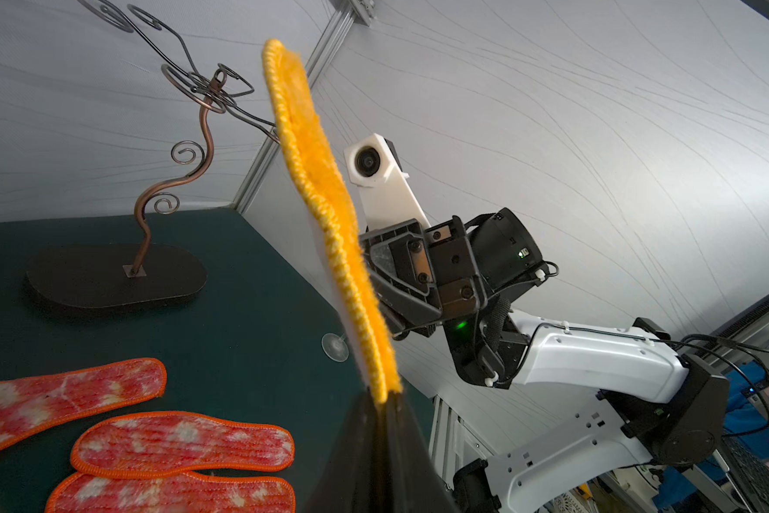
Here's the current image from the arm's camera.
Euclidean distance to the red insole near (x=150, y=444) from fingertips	14.9 in
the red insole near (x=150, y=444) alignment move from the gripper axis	left: 10.1 in, down: 9.6 in
